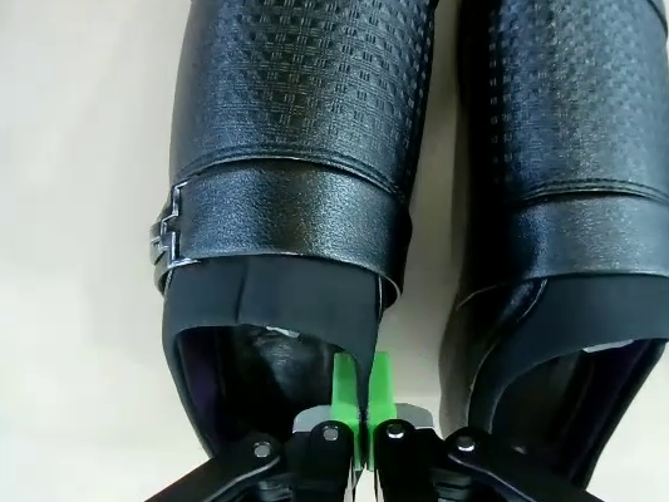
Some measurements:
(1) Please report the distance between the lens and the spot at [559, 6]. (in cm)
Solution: The distance between the lens and the spot at [559, 6] is 11.3 cm.
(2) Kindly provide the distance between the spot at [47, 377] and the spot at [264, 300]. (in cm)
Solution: The vector from the spot at [47, 377] to the spot at [264, 300] has a length of 23.6 cm.
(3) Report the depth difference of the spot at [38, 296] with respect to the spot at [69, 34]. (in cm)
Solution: The offset in depth of the spot at [38, 296] relative to the spot at [69, 34] is 5.9 cm.
